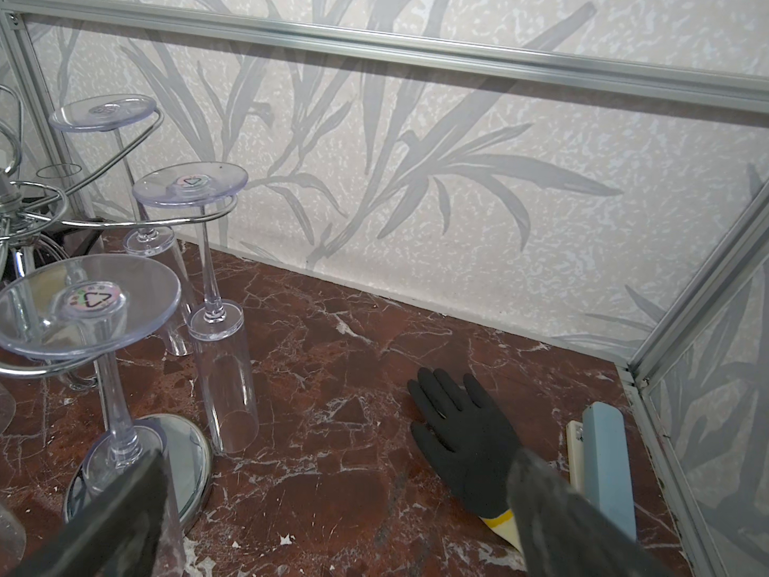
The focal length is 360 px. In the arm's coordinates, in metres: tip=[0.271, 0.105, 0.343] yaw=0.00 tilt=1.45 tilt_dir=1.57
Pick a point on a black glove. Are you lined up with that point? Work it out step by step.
Black glove: pixel (472, 451)
Where the gripper would land if lowered straight down: below the image
Gap right in the image ≈ 0.178 m
Gap up in the image ≈ 0.178 m
Image right, in the arm's axes = (cos(yaw), sin(yaw)) = (cos(0.00), sin(0.00)) = (1.000, 0.000)
Image up, in the arm's axes = (-sin(yaw), cos(yaw)) = (0.000, 1.000)
Move = gap right · image right + gap up · image up = 0.178 · (1.000, 0.000) + 0.178 · (0.000, 1.000) = (0.178, 0.178) m
Target = tip + move = (0.271, 0.105) + (0.178, 0.178) = (0.449, 0.283) m
Length of the move = √(0.178² + 0.178²) = 0.252 m
Lined up (within 0.02 m)? 0.252 ≥ 0.02, so no
